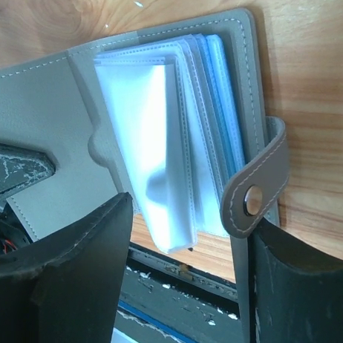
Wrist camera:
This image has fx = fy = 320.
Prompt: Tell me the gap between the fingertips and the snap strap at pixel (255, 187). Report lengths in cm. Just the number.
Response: 5.8

